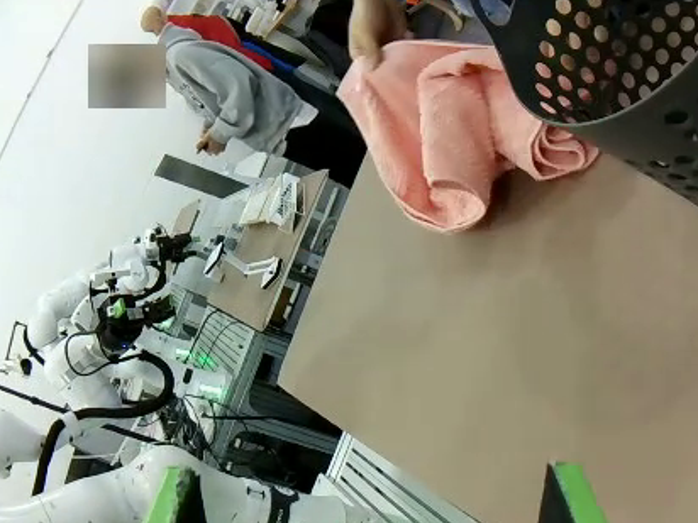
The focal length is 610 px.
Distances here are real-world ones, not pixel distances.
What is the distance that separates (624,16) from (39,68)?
3944 mm

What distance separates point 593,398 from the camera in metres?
0.489

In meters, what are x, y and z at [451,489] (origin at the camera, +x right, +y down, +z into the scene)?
(0.108, 0.240, 0.606)

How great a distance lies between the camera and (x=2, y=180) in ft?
11.412

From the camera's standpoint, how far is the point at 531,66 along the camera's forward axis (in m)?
0.433

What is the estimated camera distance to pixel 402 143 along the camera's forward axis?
0.796 meters

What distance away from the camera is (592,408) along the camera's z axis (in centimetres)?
48.7

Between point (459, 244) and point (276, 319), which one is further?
point (276, 319)

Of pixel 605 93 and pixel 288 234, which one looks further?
pixel 288 234

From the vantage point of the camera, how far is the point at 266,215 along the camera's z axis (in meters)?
2.467

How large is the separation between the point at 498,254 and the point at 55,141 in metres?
3.645

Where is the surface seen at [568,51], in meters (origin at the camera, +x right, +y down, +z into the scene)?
(0.174, -0.170, 0.449)

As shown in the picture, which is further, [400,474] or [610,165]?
[400,474]

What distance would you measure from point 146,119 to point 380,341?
341.7 centimetres

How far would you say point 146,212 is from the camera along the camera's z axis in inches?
152.40

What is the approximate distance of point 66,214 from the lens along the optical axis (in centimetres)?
366.7

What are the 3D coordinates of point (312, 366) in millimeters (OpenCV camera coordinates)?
(-65, 186, 1074)

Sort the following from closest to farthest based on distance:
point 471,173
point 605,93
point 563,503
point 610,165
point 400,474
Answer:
point 563,503 < point 605,93 < point 610,165 < point 471,173 < point 400,474

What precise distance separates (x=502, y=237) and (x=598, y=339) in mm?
227

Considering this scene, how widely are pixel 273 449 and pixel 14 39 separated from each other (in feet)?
10.130

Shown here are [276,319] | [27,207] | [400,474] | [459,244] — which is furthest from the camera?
[27,207]

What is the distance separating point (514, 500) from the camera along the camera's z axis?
1.712 feet

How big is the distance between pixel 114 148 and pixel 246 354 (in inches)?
90.46
